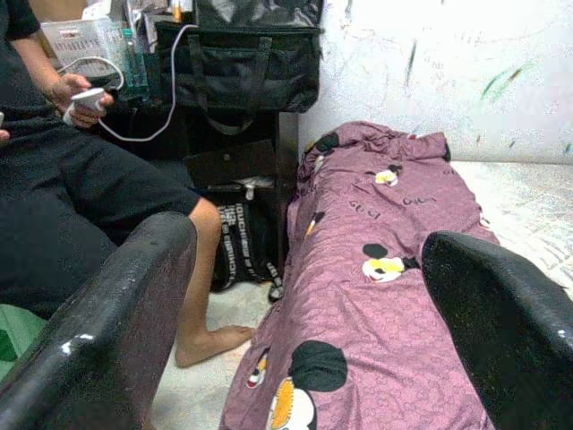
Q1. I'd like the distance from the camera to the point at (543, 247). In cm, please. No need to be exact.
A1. About 83 centimetres.

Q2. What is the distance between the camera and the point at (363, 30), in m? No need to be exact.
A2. Its depth is about 1.25 metres.

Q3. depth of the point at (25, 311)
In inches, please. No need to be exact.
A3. I'd estimate 27 inches.

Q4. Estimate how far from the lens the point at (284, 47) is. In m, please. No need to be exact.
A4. Its depth is about 0.94 metres.

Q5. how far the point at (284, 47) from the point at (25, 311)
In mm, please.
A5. Close to 824 millimetres.

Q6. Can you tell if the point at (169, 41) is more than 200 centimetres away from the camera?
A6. No

